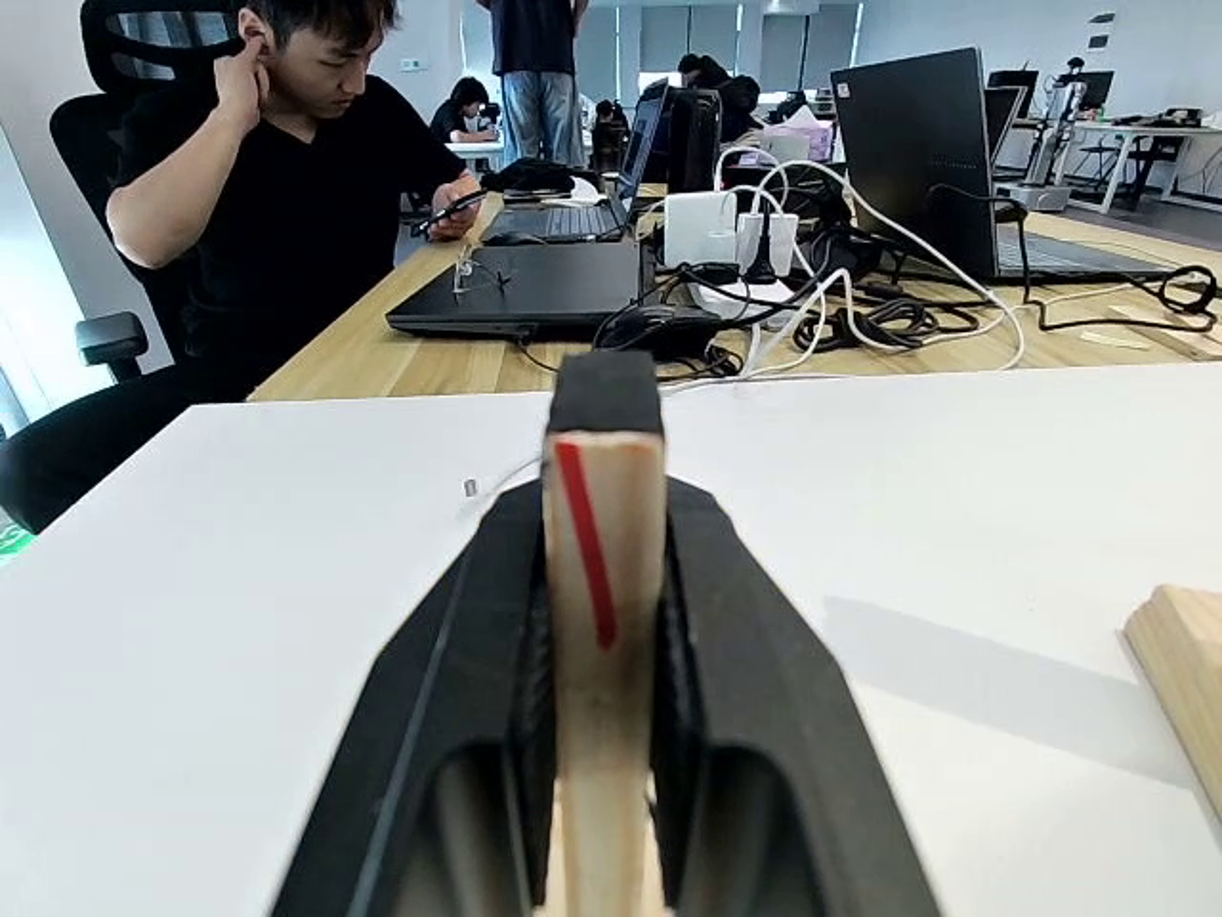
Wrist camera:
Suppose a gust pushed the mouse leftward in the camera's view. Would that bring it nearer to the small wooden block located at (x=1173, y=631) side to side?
No

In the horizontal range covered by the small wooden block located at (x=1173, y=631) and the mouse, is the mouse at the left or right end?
Left

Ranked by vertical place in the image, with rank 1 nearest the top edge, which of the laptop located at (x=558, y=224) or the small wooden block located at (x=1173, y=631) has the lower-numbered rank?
The laptop

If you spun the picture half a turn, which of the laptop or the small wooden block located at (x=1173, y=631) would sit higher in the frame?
The small wooden block

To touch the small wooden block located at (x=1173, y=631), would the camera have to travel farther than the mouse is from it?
No

